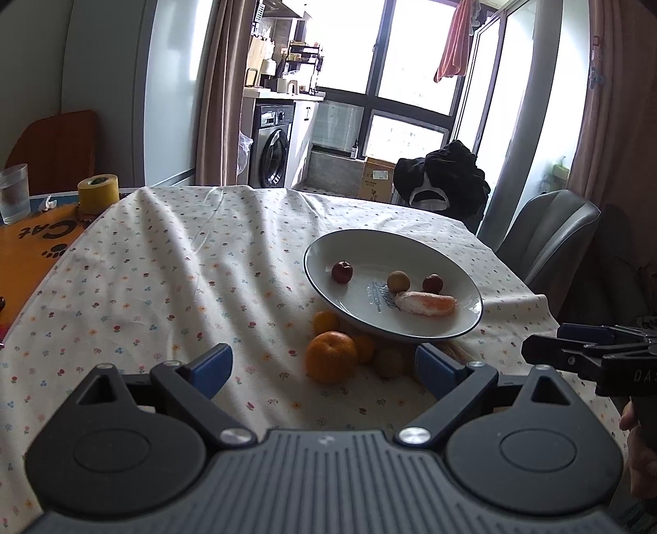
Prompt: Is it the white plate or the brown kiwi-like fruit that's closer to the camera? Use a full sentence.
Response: Comparing the white plate and the brown kiwi-like fruit, the smaller distance from the camera belongs to the brown kiwi-like fruit.

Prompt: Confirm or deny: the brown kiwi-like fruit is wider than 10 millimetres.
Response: Yep.

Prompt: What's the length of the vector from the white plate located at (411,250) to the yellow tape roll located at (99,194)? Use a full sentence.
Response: Between the white plate and the yellow tape roll, the distance is 509 millimetres.

